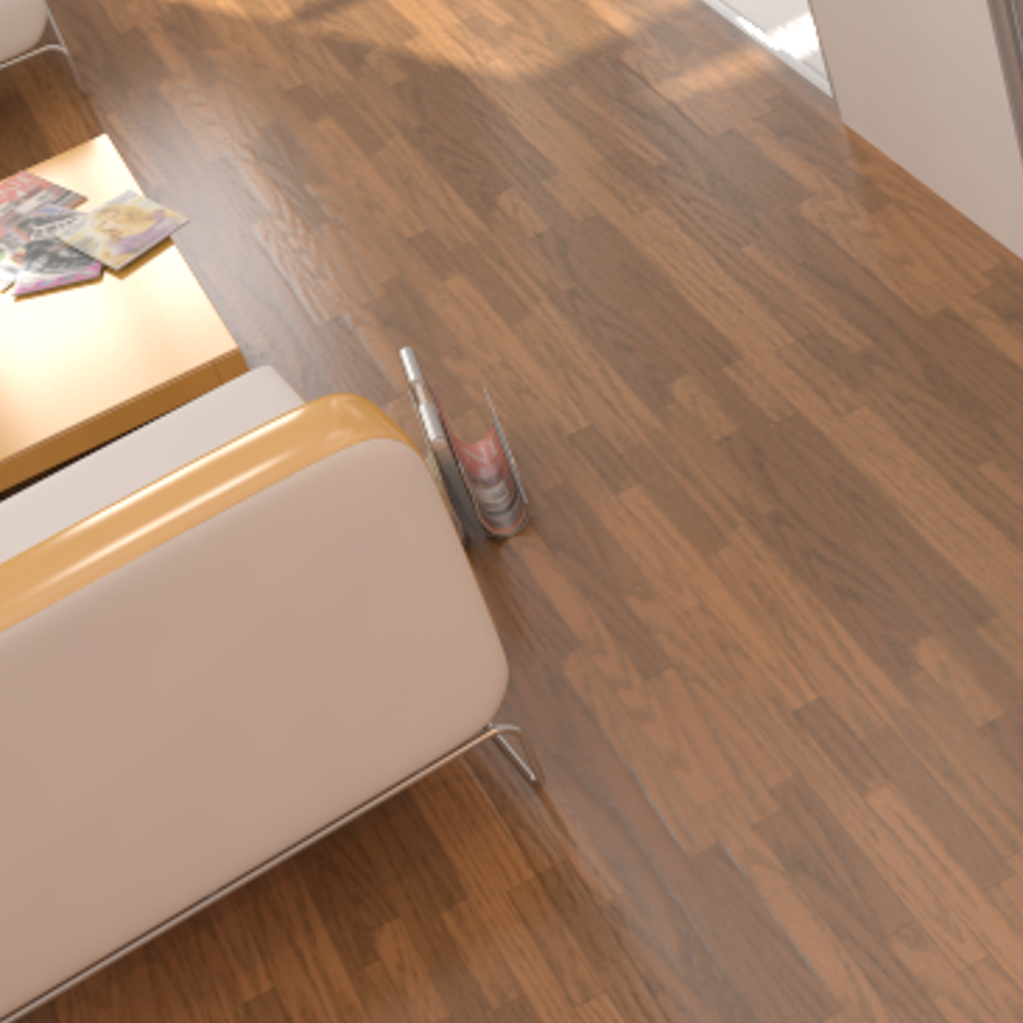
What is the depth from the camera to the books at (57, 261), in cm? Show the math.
Opposite edges: (13, 288), (100, 266)
True span across the view ≈ 16.6 cm
Span in the image = √((100 − 13)² + (288 − 266)²) = 90 px
Focal length ≈ 2480 px
Depth = focal length × true span ÷ span in the image = 2480 × 16.6 ÷ 90 = 457.4 cm
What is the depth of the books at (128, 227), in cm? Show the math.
Opposite edges: (55, 231), (186, 221)
True span across the view ≈ 24.3 cm
Span in the image = √((186 − 55)² + (231 − 221)²) = 131 px
Depth = focal length × true span ÷ span in the image = 2480 × 24.3 ÷ 131 = 460.0 cm
